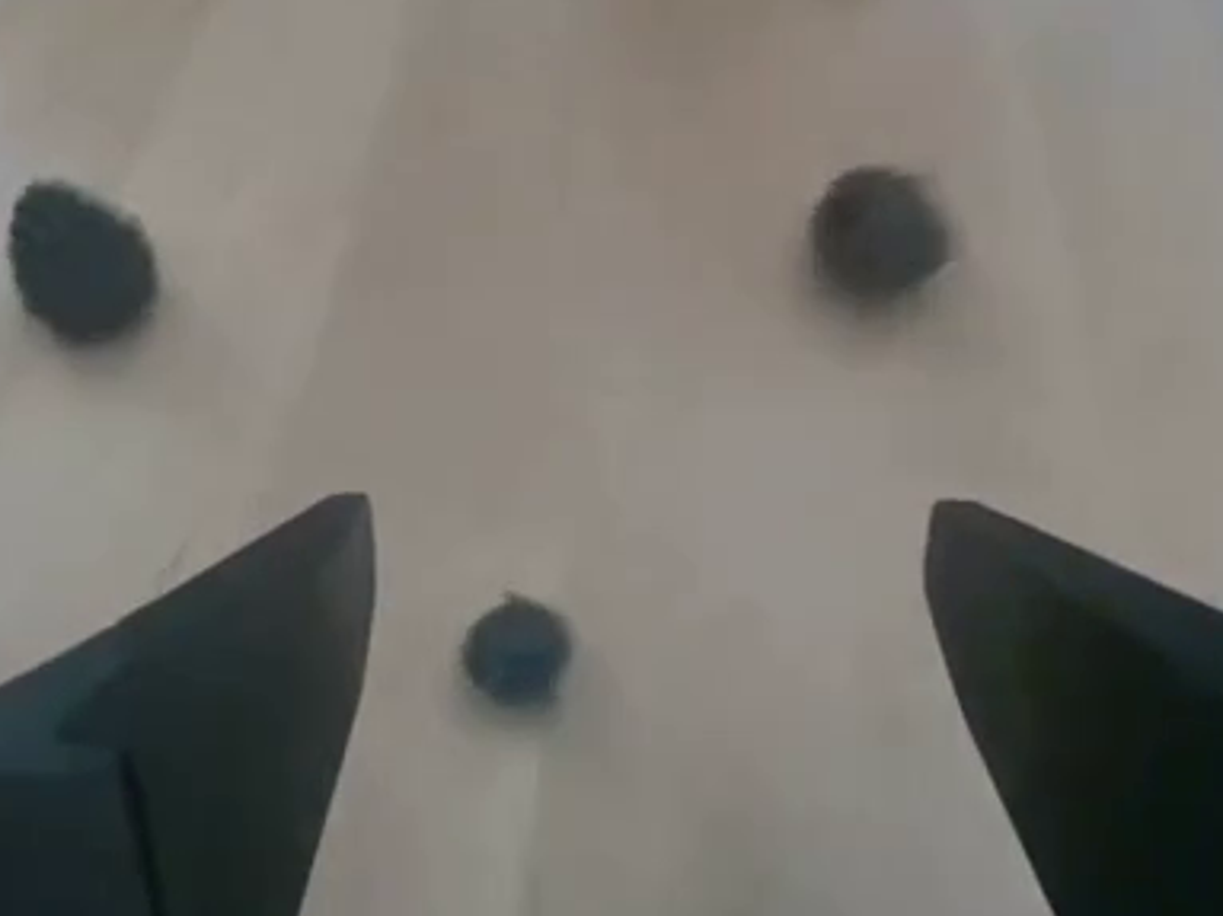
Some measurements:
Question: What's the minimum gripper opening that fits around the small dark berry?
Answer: Around 14 millimeters.

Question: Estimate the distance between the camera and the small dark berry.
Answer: Around 145 millimeters.

